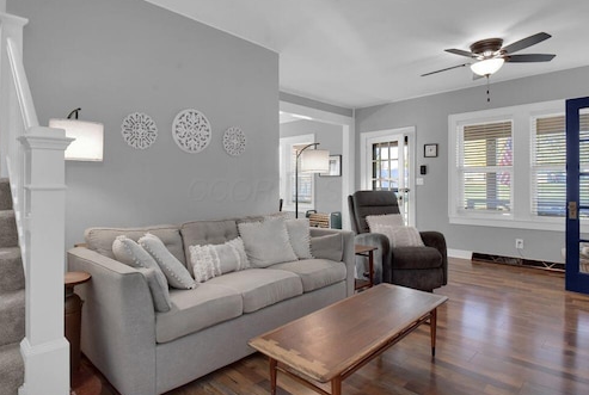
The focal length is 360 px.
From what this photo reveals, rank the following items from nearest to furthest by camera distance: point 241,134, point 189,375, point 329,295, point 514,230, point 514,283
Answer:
point 189,375 < point 329,295 < point 241,134 < point 514,283 < point 514,230

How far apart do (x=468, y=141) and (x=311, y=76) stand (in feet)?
8.77

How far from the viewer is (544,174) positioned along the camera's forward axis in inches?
203

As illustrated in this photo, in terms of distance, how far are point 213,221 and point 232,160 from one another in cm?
89

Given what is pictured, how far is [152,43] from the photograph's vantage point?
9.77 feet

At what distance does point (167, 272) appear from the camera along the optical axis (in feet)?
7.29

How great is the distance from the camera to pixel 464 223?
5769mm

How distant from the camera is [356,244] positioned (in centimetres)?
396

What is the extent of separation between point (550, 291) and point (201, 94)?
4.15 metres

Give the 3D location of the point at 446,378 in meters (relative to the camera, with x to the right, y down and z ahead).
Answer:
(0.88, 1.06, 2.24)

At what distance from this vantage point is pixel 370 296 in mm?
2538

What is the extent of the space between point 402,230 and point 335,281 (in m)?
1.25

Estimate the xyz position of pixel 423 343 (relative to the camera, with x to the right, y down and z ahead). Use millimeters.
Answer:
(917, 1047, 2736)

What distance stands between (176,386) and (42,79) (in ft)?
7.17

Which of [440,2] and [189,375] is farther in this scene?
[440,2]

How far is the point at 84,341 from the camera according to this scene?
2.18m

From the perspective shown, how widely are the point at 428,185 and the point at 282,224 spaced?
3.68 m

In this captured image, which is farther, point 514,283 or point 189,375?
point 514,283

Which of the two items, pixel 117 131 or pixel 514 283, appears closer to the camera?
pixel 117 131

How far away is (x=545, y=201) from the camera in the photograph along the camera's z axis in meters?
5.17

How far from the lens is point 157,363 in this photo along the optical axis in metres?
1.87

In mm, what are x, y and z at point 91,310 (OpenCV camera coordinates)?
(-1184, 660, 2040)

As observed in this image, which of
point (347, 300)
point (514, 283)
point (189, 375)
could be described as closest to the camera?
point (189, 375)
